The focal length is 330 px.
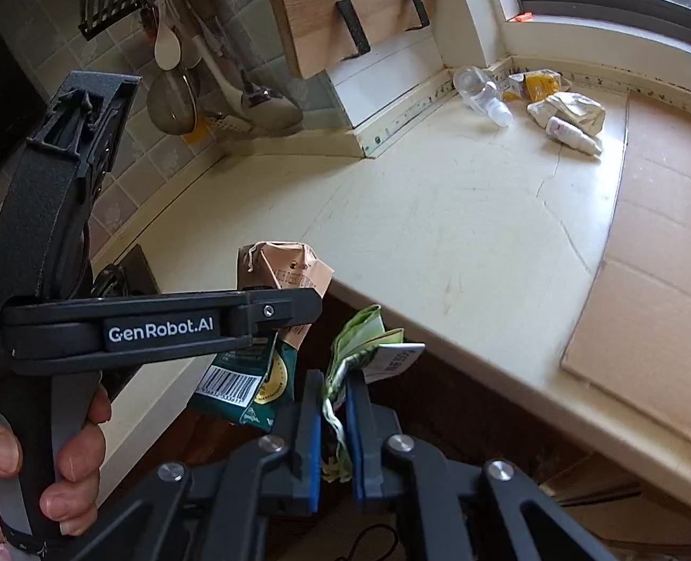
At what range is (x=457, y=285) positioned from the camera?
241 millimetres

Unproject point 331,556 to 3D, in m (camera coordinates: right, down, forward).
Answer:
(-0.030, 0.772, 0.674)

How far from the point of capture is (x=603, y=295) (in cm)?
17.4

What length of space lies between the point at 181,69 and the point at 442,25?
17.42 inches

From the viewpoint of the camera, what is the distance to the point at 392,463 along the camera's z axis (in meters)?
0.07

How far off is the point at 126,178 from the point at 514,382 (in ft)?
2.73

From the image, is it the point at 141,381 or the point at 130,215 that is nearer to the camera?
the point at 141,381

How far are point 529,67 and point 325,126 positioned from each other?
403mm

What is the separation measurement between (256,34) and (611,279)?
49.9 cm

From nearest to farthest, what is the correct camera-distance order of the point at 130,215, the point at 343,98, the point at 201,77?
the point at 343,98 → the point at 201,77 → the point at 130,215

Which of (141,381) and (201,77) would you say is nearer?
(141,381)

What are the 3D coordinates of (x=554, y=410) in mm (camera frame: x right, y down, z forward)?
(131, 79, 162)

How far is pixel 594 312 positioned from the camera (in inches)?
6.71

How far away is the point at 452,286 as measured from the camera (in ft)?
0.80

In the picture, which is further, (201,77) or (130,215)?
(130,215)

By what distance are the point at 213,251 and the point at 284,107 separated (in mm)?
245

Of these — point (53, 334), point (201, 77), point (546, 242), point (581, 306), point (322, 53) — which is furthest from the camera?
point (201, 77)

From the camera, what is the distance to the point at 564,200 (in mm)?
249

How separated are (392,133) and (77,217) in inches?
17.46

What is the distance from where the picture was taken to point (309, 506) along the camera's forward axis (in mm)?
62

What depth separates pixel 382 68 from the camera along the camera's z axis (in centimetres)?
40.8

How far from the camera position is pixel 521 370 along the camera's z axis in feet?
0.59

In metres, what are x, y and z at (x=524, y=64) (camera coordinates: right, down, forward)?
(0.333, -0.401, 0.437)
